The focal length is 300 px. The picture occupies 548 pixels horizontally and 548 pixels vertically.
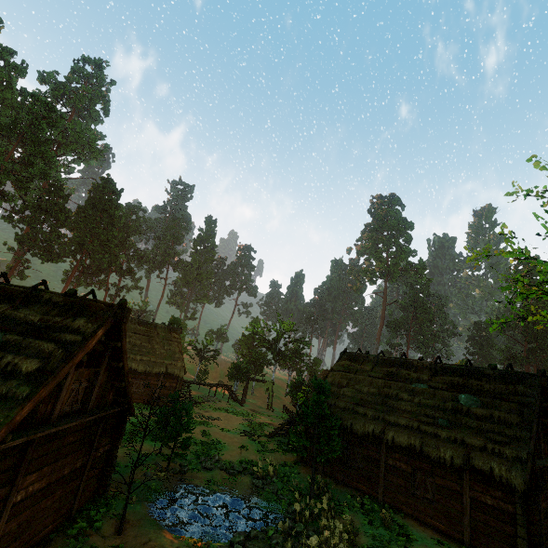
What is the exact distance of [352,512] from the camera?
50.8 ft

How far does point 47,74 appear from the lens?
57.8 m

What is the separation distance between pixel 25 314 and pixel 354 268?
7625 cm

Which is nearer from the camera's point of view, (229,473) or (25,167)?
(229,473)

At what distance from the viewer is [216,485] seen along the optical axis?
1708cm

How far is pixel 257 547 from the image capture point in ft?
38.1

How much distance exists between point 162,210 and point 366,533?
78.4 metres

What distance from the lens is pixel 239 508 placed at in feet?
50.4

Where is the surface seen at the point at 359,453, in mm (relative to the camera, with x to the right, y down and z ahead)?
(5018, 10556, 17960)

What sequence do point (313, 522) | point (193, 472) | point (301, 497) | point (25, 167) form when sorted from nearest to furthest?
point (313, 522), point (301, 497), point (193, 472), point (25, 167)

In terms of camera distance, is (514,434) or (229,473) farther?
(229,473)

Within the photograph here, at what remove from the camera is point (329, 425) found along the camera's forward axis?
17.3 meters

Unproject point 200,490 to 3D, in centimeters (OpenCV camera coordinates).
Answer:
(-405, 1185, 1656)

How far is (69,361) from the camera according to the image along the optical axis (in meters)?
9.08

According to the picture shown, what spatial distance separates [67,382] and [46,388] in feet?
5.41

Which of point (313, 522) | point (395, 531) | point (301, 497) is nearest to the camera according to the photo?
point (395, 531)

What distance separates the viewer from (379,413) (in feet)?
58.5

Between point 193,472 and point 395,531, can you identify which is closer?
point 395,531

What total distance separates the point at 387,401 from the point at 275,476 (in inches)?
321

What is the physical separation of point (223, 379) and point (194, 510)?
47.9 meters

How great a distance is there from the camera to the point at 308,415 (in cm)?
1736

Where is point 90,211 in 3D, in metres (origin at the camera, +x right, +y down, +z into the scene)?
(-30.66, -10.46, 48.80)

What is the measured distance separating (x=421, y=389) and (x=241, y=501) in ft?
39.6
